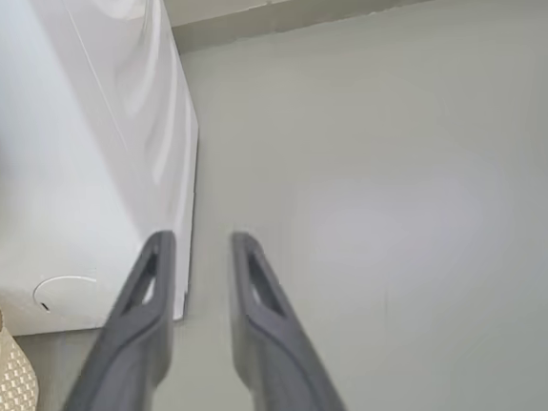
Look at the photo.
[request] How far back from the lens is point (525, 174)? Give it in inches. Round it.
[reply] ~25 inches.
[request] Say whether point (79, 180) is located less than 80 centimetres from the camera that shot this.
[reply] Yes.
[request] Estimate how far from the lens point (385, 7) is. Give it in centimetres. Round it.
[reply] ~99 centimetres.
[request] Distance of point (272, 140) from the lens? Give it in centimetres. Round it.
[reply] ~76 centimetres.
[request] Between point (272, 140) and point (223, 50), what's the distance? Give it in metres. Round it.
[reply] ~0.38 metres.
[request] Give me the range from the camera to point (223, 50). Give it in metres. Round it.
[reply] ~1.03 metres.
